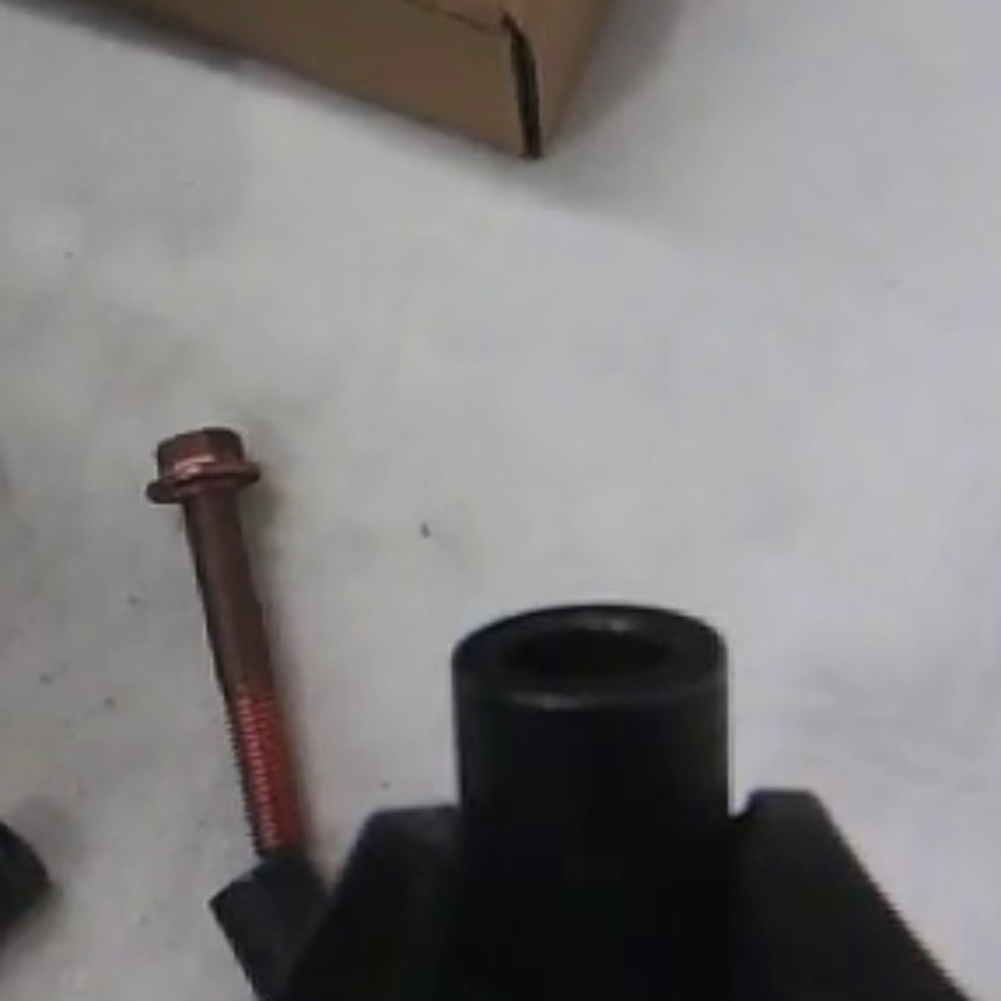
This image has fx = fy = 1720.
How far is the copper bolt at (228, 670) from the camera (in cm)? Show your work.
Actual size ≈ 7.0 cm
Endpoints: (195, 430), (250, 826)
Size in the image = sqrt((250 - 195)^2 + (826 - 430)^2) = 400 px
Distance = focal length * actual size / size in the image = 1720 * 7.0 / 400 = 30.1 cm
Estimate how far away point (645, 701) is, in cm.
10.0
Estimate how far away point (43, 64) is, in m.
0.344
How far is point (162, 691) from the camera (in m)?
0.311
